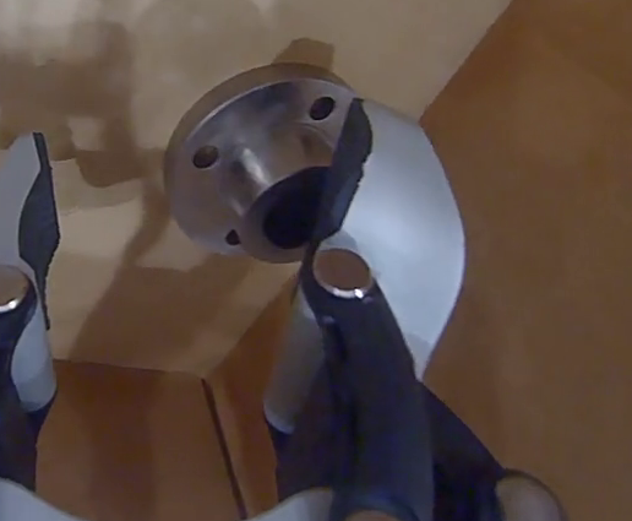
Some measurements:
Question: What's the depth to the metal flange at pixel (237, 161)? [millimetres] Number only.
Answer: 137

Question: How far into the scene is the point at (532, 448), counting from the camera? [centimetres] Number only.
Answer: 13

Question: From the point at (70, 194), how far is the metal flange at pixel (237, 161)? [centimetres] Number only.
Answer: 4

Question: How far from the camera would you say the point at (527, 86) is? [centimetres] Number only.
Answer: 14

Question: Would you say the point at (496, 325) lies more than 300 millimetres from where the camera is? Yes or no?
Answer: No.

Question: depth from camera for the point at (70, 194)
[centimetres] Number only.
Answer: 14

